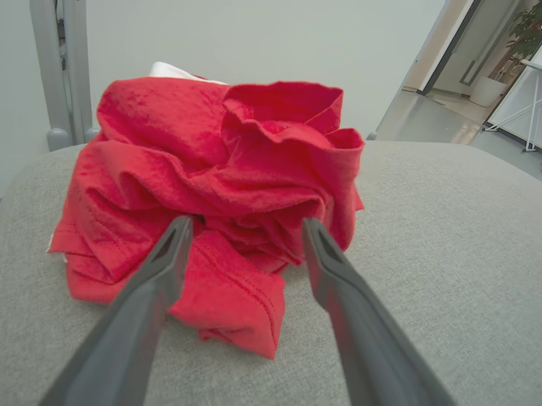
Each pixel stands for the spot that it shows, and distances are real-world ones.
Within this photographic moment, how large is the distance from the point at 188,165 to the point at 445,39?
428.9 cm

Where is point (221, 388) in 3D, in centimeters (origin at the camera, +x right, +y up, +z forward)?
(-2.8, -10.5, 15.2)

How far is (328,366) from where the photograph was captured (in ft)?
0.59

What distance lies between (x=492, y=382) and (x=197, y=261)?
0.23m

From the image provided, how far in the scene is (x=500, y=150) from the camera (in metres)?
2.70

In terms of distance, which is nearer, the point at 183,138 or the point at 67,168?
the point at 183,138

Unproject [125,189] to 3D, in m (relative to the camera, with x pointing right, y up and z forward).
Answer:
(-0.078, 0.007, 0.140)

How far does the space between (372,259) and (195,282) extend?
180 millimetres

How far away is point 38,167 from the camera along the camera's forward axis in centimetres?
27.2

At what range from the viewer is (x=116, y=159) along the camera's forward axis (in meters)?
0.14

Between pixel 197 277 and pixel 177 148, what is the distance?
0.265ft

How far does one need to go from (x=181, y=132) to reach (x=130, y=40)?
0.45m

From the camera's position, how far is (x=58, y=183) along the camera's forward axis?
0.25 meters

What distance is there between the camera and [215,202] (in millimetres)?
148

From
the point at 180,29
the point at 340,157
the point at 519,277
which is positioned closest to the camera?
the point at 340,157

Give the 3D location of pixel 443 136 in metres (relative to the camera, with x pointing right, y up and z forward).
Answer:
(1.487, 0.580, 2.555)

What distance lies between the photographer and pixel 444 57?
3.59 meters

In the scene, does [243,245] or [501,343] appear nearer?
[243,245]

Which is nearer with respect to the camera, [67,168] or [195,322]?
[195,322]

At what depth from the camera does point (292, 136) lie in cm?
13.8

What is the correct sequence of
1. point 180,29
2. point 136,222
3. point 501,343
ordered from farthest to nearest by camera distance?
point 180,29 → point 501,343 → point 136,222

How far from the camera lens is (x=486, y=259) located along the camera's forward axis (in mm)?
329

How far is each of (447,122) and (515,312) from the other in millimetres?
3345
